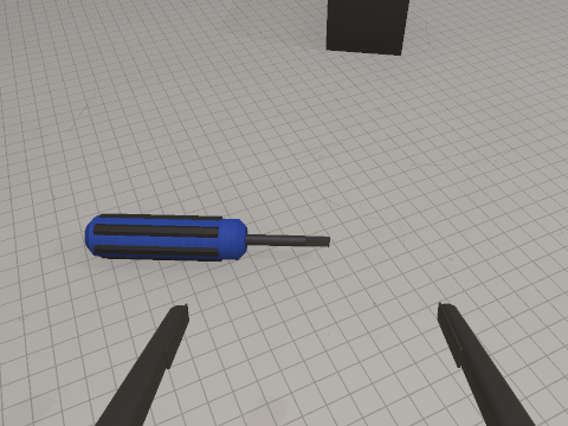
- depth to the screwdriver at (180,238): 200 millimetres
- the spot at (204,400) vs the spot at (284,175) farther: the spot at (284,175)
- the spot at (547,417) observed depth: 161 millimetres
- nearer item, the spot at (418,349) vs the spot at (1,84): the spot at (418,349)
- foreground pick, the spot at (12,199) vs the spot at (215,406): the spot at (215,406)
